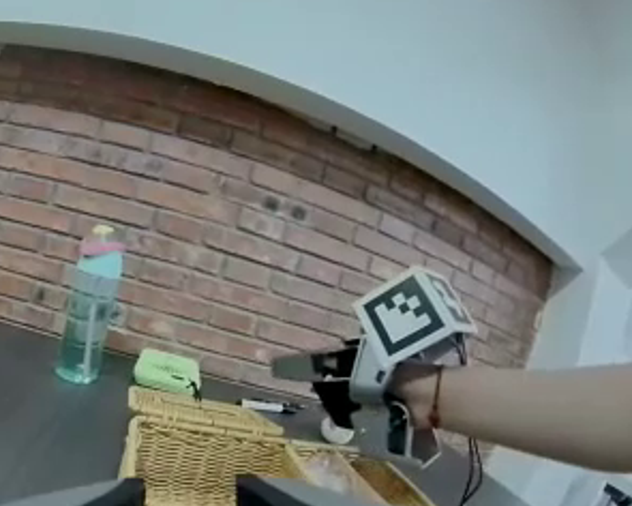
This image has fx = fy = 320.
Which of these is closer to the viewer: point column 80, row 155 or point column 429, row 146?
point column 80, row 155
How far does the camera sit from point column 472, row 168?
89 centimetres
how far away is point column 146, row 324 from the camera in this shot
66 centimetres
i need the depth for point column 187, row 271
71 centimetres
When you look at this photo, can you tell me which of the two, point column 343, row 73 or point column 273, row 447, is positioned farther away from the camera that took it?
point column 343, row 73
